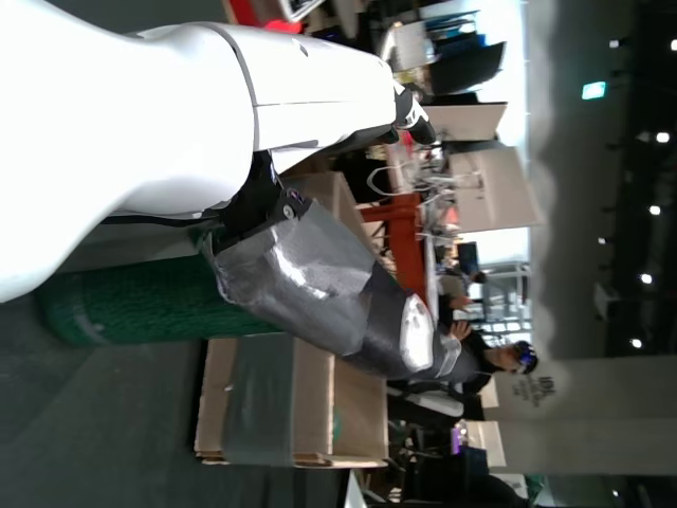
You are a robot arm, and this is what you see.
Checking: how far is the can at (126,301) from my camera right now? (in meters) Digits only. 0.17
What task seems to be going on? Unclear; perhaps robot testing
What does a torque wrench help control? How tightly a fastener is turned
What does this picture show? A sideways view of a cluttered indoor workspace, with white robot parts and a dark taped attachment in front, cardboard boxes, a green cylindrical object, and someone in the background.
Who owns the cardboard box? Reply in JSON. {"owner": null, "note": "can't tell from the photo"}
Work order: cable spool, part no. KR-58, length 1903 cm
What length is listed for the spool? The listed length is 1903 cm.
